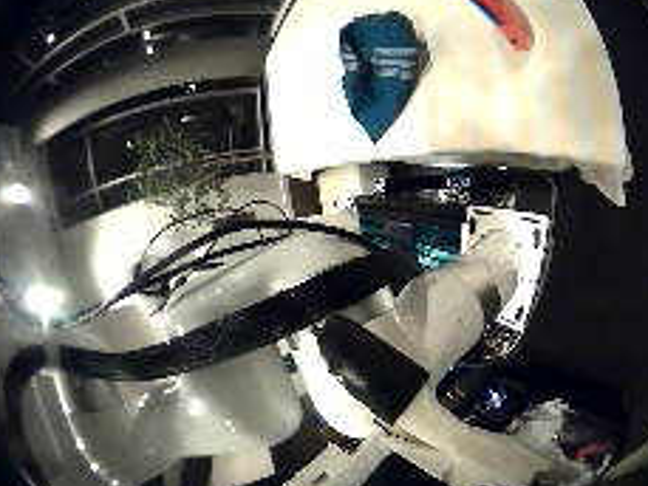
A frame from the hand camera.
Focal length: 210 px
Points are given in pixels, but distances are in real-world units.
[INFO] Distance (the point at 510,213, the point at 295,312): 33 cm
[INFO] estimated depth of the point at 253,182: 349 cm
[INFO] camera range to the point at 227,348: 11 cm
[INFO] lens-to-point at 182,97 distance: 272 cm
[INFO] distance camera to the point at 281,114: 121 cm
